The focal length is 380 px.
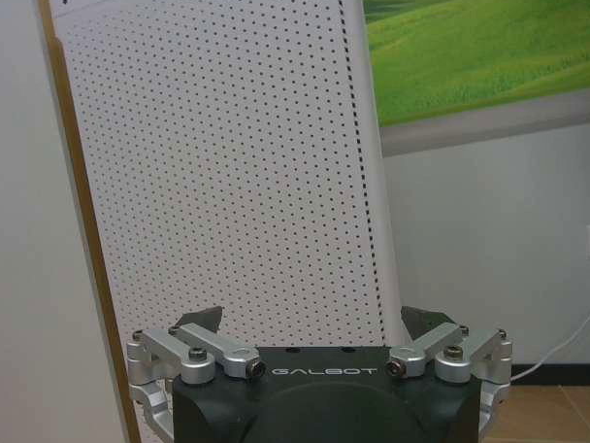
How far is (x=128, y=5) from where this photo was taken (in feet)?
2.190

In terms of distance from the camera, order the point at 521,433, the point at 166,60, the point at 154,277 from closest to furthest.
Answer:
the point at 166,60 → the point at 154,277 → the point at 521,433

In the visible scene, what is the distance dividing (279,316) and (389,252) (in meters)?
0.218

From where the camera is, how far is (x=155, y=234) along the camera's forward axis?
0.712m

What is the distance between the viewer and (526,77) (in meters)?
0.979

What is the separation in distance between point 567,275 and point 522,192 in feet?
0.817

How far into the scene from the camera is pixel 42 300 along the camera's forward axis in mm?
845

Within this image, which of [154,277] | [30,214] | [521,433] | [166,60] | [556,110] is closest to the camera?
[166,60]

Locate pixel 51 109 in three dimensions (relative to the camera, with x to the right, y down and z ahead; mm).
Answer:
(-493, -227, 769)

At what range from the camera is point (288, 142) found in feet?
2.051

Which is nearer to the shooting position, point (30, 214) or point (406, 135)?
point (30, 214)

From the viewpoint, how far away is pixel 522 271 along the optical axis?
103.9cm

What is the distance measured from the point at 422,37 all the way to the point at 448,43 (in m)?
0.070

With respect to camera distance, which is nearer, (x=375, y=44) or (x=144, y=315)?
(x=144, y=315)

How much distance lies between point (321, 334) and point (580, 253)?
78.9 centimetres

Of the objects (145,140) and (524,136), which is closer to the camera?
(145,140)

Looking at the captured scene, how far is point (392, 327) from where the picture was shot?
63.4 cm

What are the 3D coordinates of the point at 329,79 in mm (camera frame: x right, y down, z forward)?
(53, -220, 597)

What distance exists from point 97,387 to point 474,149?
1097 millimetres

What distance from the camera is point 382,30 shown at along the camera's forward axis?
1.055 m

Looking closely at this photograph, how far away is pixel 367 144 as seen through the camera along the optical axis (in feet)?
1.989

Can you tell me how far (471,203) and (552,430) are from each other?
574 mm

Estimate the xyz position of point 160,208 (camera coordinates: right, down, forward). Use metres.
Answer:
(-0.248, -0.023, 0.702)
